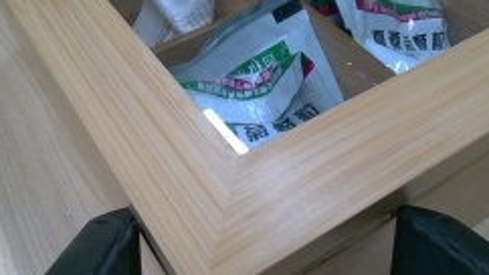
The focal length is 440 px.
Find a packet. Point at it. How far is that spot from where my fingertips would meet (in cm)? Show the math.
Where the fingertips would meet: at (264, 229), depth ≈ 11.2 cm
Packet: at (178, 7), depth ≈ 16.6 cm
Ahead = object depth − fingertip depth = 16.6 − 11.2 = 5.4 cm
Right of the fingertips ≈ -2.8 cm
Down from the fingertips ≈ -8.1 cm
Straight-line distance = √(ahead² + right² + down²) = √(5.4² + (-2.8)² + (-8.1)²) = 10.1 cm
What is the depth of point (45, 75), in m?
0.242
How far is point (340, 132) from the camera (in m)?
0.087
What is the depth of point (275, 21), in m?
0.138
